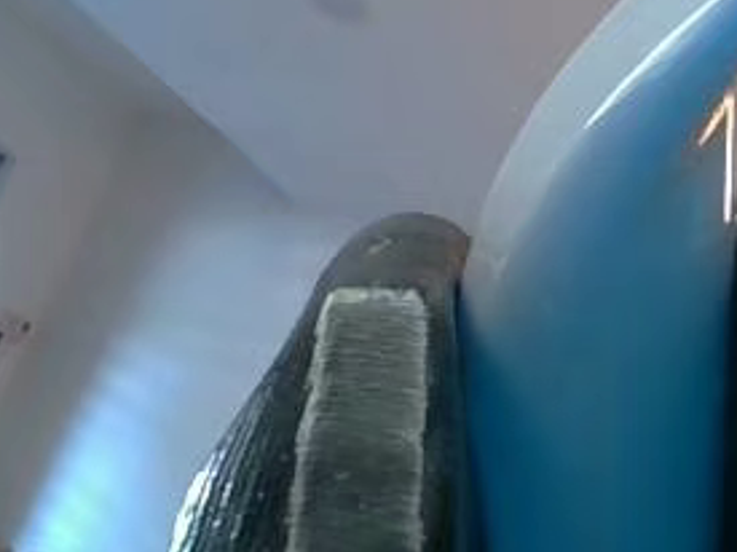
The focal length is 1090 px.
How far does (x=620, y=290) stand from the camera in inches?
2.85

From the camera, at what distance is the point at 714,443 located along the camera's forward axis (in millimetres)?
76

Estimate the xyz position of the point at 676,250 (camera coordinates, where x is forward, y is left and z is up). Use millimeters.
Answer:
(72, -21, 2)

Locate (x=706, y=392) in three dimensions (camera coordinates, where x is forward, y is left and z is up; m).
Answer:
(0.076, -0.024, -0.008)

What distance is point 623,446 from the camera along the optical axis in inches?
2.96

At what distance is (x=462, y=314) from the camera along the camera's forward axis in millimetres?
78

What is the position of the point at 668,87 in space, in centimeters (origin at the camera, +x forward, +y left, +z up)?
(6.9, -2.0, 1.2)

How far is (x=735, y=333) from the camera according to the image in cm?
7.6

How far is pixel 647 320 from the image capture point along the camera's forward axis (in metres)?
0.07

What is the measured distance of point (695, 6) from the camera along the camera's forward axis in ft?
0.24

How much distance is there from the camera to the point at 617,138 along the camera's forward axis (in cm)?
7.0

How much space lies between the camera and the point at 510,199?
0.08 metres
